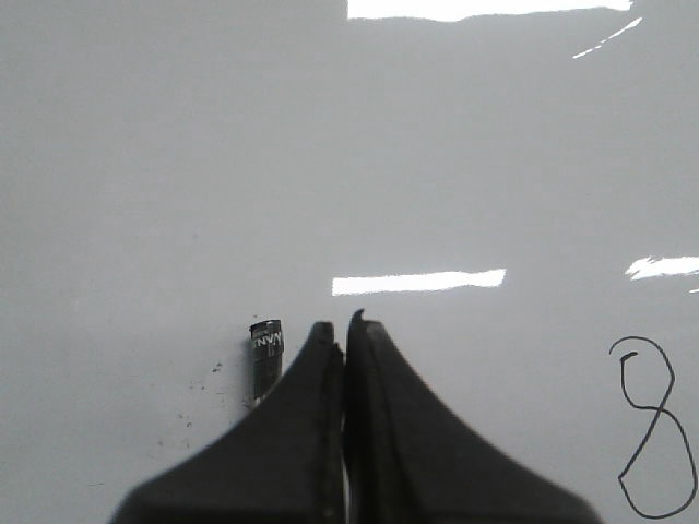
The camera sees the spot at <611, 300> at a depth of 0.394 metres.
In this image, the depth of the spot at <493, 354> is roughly 0.382 metres.
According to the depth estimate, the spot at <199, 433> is 0.353 metres from the camera.
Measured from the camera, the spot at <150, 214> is 0.368 metres away.
